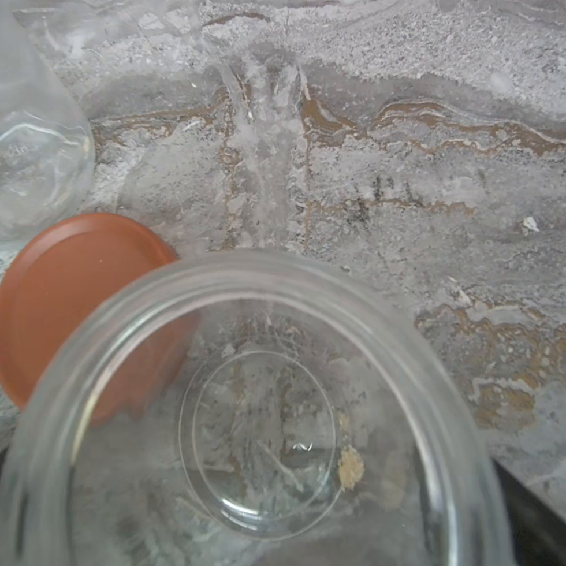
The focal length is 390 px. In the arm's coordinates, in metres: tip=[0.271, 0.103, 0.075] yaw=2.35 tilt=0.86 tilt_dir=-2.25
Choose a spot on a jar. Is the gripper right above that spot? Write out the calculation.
Jar: pixel (302, 460)
Spot straight below the gripper: (268, 427)
Gap right in the picture: about 0.014 m
Gap up in the picture: about -0.011 m
Picture right, in the arm's axes = (cos(yaw), sin(yaw)) = (cos(2.35), sin(2.35)) = (-0.703, 0.711)
Picture up, in the arm's axes = (-sin(yaw), cos(yaw)) = (-0.711, -0.703)
Move = gap right * picture right + gap up * picture up = 0.014 * (-0.703, 0.711) + (-0.011) * (-0.711, -0.703) = (-0.002, 0.018) m
Target = tip + move = (0.271, 0.103) + (-0.002, 0.018) = (0.269, 0.121) m
Distance to move = sqrt((-0.002)^2 + 0.018^2) = 0.018 m
Lined up (within 0.02 m)? 0.018 < 0.02, so yes
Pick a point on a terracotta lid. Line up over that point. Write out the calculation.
Terracotta lid: pixel (99, 250)
Spot straight below the gripper: (268, 427)
Gap right in the picture: about -0.072 m
Gap up in the picture: about 0.067 m
Picture right, in the arm's axes = (cos(yaw), sin(yaw)) = (cos(2.35), sin(2.35)) = (-0.703, 0.711)
Picture up, in the arm's axes = (-sin(yaw), cos(yaw)) = (-0.711, -0.703)
Move = gap right * picture right + gap up * picture up = -0.072 * (-0.703, 0.711) + 0.067 * (-0.711, -0.703) = (0.003, -0.098) m
Target = tip + move = (0.271, 0.103) + (0.003, -0.098) = (0.274, 0.005) m
Distance to move = sqrt(0.003^2 + (-0.098)^2) = 0.098 m
Already lined up (within 0.02 m)? 0.098 >= 0.02, so no
